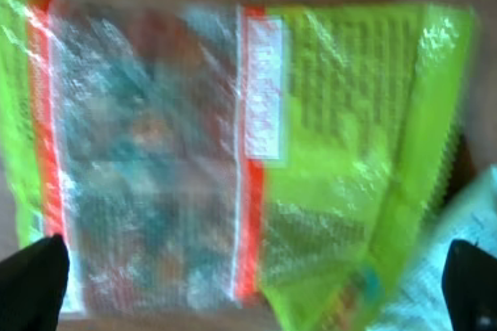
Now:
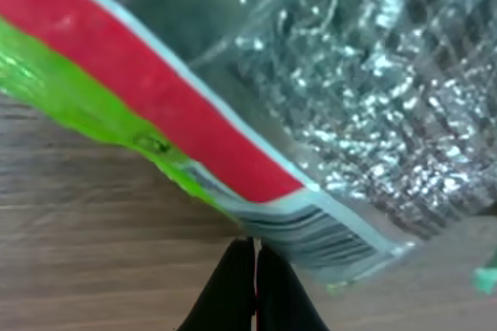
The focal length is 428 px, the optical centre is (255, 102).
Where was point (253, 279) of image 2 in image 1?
on the gripper
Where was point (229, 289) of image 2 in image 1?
on the gripper
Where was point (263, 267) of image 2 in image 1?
on the gripper
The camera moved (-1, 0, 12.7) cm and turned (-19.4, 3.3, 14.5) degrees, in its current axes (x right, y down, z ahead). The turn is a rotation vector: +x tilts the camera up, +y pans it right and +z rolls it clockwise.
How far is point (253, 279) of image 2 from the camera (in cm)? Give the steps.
Match in image 1: it moves with the camera, so can't triangulate
Depth ≈ 8.1 cm
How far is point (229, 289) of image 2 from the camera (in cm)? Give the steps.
Match in image 1: it moves with the camera, so can't triangulate
Depth ≈ 6.8 cm
